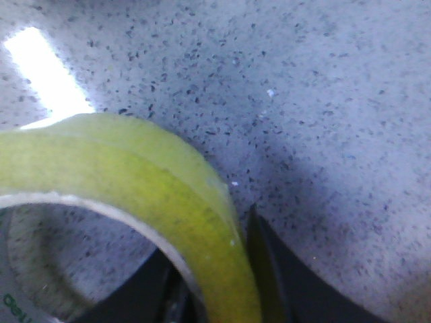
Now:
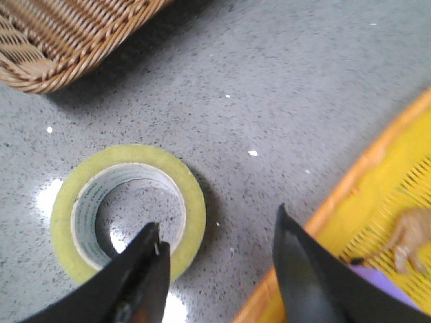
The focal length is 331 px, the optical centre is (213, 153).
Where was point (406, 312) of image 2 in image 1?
on the gripper
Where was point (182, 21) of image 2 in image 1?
out of view
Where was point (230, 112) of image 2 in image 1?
[334, 65]
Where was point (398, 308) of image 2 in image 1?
on the gripper
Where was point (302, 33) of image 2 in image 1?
out of view
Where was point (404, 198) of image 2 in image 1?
out of view
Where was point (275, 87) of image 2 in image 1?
[425, 41]
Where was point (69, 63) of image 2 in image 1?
out of view
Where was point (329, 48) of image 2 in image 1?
out of view
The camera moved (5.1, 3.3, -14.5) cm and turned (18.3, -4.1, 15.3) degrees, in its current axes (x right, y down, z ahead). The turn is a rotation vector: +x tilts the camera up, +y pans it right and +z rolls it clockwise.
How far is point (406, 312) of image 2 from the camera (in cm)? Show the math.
Same point in image 1: it moves with the camera, so can't triangulate
Depth by eye ≈ 6.1 cm
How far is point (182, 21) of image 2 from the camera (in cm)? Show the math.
Same point in image 1: out of view, so can't triangulate
Depth by eye ≈ 33.9 cm
